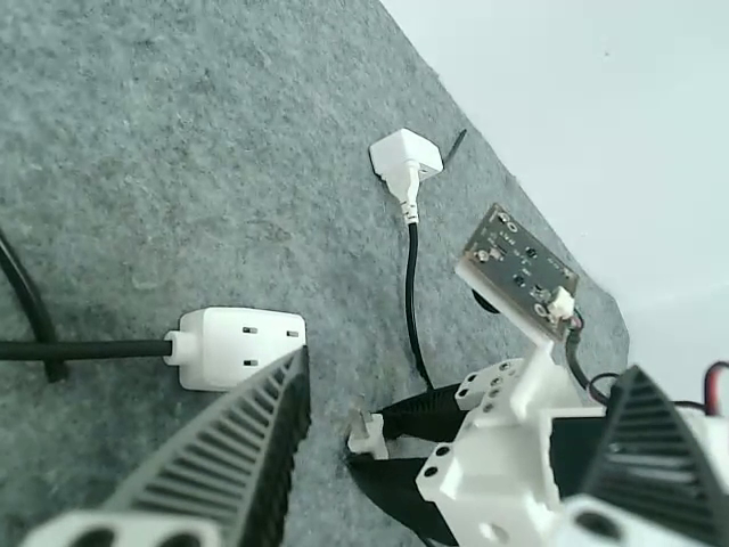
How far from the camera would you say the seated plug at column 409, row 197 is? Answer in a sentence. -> The estimated depth of the seated plug at column 409, row 197 from the camera is 12.6 in.
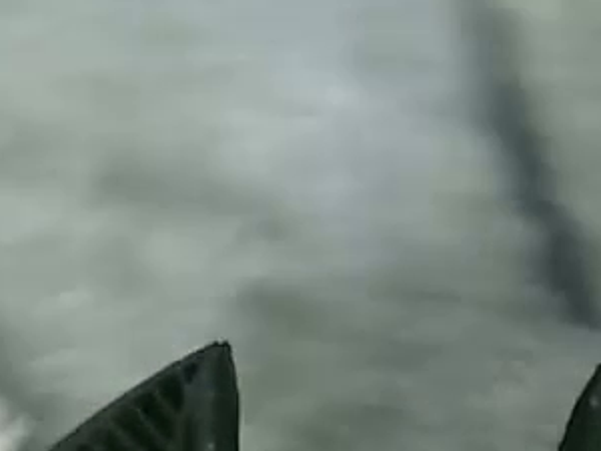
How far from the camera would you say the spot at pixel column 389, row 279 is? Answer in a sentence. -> The estimated depth of the spot at pixel column 389, row 279 from the camera is 5.4 in.
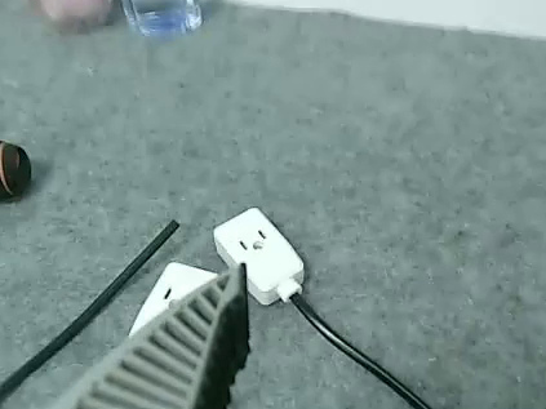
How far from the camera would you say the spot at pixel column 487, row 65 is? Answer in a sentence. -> The estimated depth of the spot at pixel column 487, row 65 from the camera is 17.2 in.
